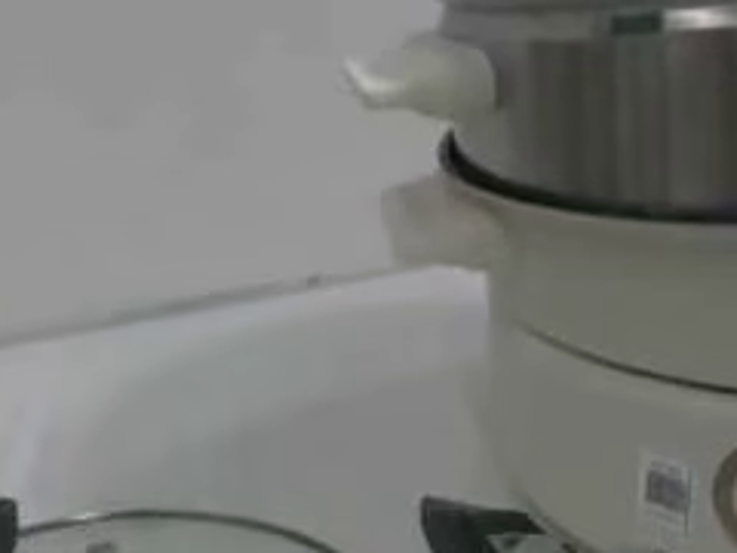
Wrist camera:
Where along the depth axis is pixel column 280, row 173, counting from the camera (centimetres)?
71.0 cm.
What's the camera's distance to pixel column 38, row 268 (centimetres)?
70.5 cm.
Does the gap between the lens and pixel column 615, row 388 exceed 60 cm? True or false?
False.
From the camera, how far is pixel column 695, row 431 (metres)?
0.349 m.
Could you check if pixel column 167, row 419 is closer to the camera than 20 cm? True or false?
False.
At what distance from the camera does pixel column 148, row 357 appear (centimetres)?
65.7 cm.
